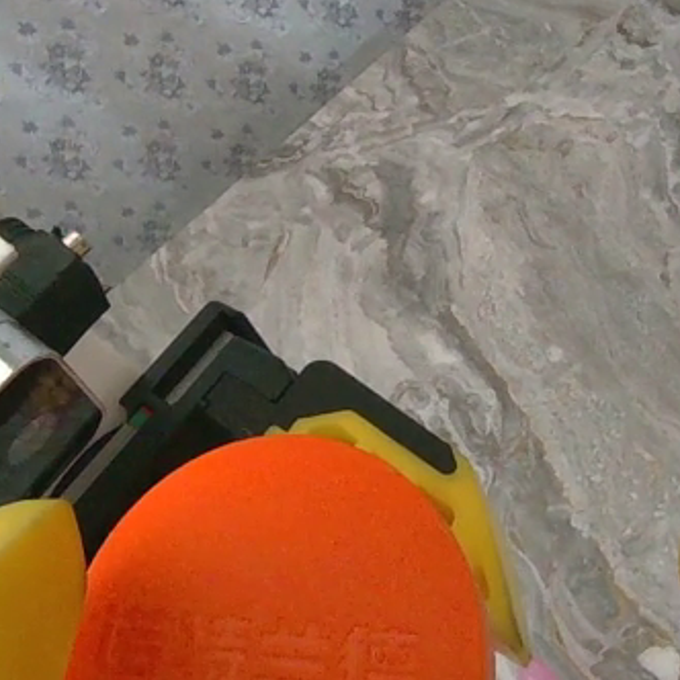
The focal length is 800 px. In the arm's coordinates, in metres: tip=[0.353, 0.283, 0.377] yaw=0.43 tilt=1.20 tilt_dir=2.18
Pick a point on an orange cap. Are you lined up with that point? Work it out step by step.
Orange cap: at (285, 582)
Where the gripper would land if lowered straight down: (382, 533)
Offset right in the image ~ -0.011 m
Offset up in the image ~ -0.005 m
Image right, in the arm's axes = (cos(yaw), sin(yaw)) = (cos(0.43), sin(0.43)) = (0.909, 0.417)
Image up, in the arm's axes = (-sin(yaw), cos(yaw)) = (-0.417, 0.909)
Move = offset right * image right + offset up * image up = -0.011 * (0.909, 0.417) + (-0.005) * (-0.417, 0.909) = (-0.008, -0.009) m
Goal = tip + move = (0.353, 0.283) + (-0.008, -0.009) = (0.345, 0.274) m
Distance to move = sqrt((-0.008)**2 + (-0.009)**2) = 0.012 m
Lined up (within 0.02 m)? 0.012 < 0.02, so yes
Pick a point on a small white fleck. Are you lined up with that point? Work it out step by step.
Small white fleck: at (660, 660)
Where the gripper would land if lowered straight down: (382, 533)
Offset right in the image ~ -0.019 m, ignoring height (the point only appears right of the landing spot because of the viewpoint)
Offset up in the image ~ 0.060 m, ignoring height (the point only appears below the landing spot because of the viewpoint)
Image right, in the arm's axes = (cos(yaw), sin(yaw)) = (cos(0.43), sin(0.43)) = (0.909, 0.417)
Image up, in the arm's axes = (-sin(yaw), cos(yaw)) = (-0.417, 0.909)
Move = offset right * image right + offset up * image up = -0.019 * (0.909, 0.417) + 0.060 * (-0.417, 0.909) = (-0.042, 0.047) m
Goal = tip + move = (0.353, 0.283) + (-0.042, 0.047) = (0.311, 0.330) m
Distance to move = sqrt((-0.042)**2 + 0.047**2) = 0.063 m
Lined up (within 0.02 m)? 0.063 >= 0.02, so no
